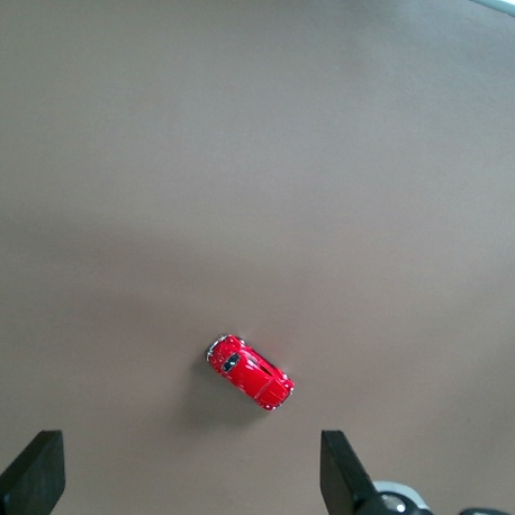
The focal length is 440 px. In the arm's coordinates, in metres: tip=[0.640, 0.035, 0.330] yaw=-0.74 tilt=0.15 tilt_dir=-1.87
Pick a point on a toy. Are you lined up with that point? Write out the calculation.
Toy: at (250, 372)
Where the gripper would land: (191, 263)
Error right in the picture: about 0.062 m
Error up in the picture: about -0.122 m
Picture right, in the arm's axes = (cos(yaw), sin(yaw)) = (cos(-0.74), sin(-0.74)) = (0.738, -0.674)
Picture up, in the arm's axes = (-sin(yaw), cos(yaw)) = (0.674, 0.738)
Move = error right * picture right + error up * picture up = 0.062 * (0.738, -0.674) + (-0.122) * (0.674, 0.738) = (-0.036, -0.132) m
Goal = tip + move = (0.640, 0.035) + (-0.036, -0.132) = (0.604, -0.097) m
Distance to move = sqrt((-0.036)^2 + (-0.132)^2) = 0.137 m
Lined up (within 0.02 m)? 0.137 >= 0.02, so no
